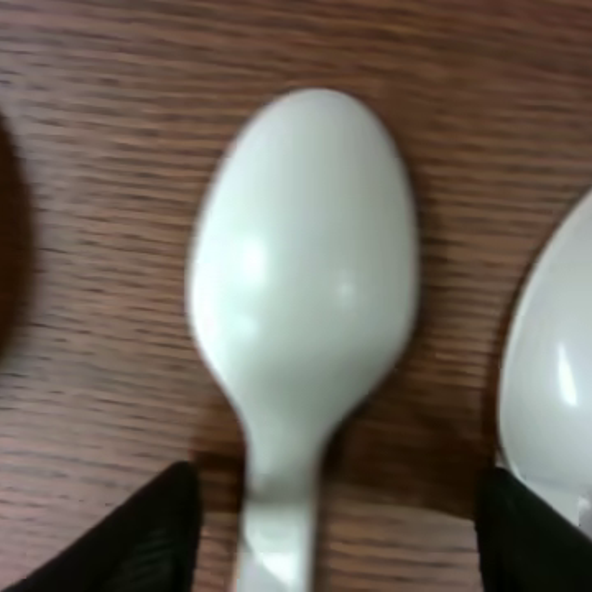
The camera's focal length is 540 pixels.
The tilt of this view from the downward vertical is 15°.
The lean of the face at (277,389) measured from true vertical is 75°.
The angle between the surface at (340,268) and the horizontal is 10°.
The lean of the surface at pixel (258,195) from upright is 68°.
